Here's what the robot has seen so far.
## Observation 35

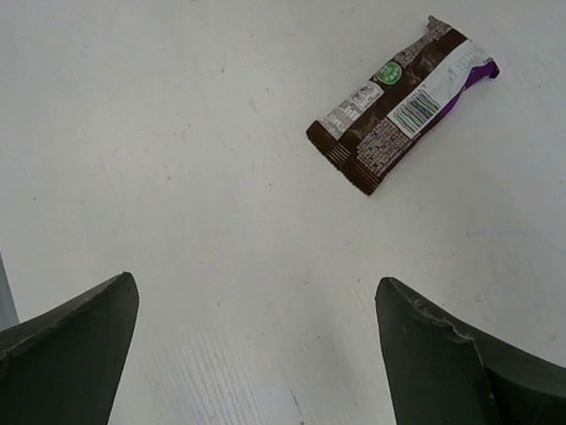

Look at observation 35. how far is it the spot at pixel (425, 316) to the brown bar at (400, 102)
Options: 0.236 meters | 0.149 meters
0.236 meters
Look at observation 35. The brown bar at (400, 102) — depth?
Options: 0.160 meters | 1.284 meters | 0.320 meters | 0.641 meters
0.320 meters
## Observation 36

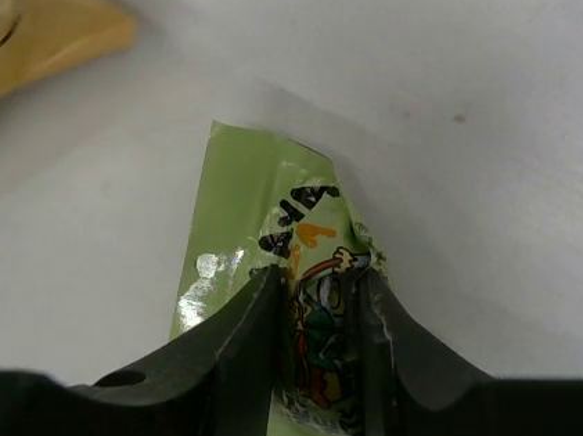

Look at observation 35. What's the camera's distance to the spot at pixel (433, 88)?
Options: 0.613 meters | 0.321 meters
0.321 meters
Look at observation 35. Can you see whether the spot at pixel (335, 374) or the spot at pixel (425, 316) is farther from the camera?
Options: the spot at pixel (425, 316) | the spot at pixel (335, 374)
the spot at pixel (335, 374)
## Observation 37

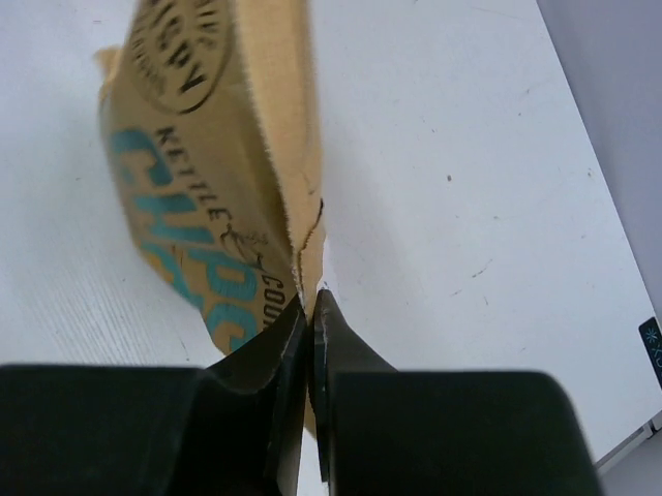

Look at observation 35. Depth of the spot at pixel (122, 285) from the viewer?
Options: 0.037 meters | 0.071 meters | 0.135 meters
0.135 meters
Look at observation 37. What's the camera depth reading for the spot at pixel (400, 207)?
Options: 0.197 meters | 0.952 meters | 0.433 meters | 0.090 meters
0.433 meters
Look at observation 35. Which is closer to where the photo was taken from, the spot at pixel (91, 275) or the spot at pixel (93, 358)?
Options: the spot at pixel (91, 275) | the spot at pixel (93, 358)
the spot at pixel (93, 358)
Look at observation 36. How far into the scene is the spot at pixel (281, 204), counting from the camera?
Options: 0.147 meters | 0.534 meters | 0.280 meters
0.147 meters
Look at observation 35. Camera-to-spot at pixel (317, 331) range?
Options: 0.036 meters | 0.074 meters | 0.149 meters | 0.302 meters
0.302 meters
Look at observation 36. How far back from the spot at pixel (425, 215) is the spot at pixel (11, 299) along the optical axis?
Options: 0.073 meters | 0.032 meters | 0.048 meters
0.048 meters
